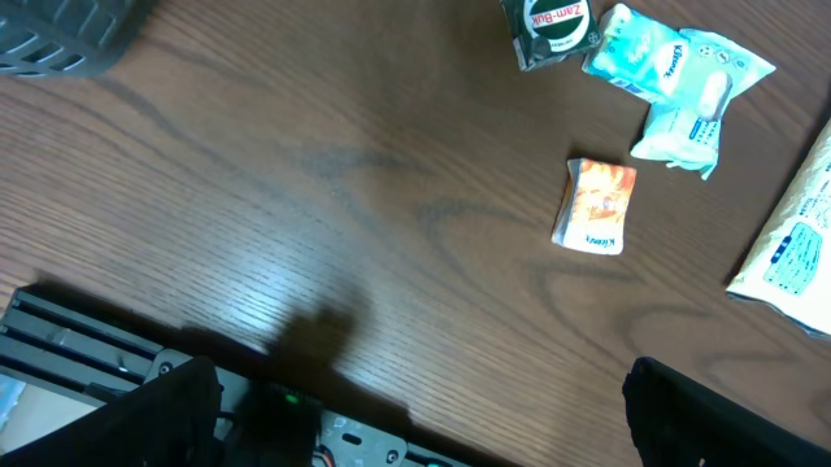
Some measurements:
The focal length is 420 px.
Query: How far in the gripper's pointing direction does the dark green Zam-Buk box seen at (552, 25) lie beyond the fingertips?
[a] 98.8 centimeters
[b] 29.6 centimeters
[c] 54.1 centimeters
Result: [b] 29.6 centimeters
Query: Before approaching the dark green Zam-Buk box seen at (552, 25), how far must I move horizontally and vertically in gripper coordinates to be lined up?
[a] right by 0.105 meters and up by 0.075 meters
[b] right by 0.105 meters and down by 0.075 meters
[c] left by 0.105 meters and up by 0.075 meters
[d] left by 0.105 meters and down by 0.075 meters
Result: [a] right by 0.105 meters and up by 0.075 meters
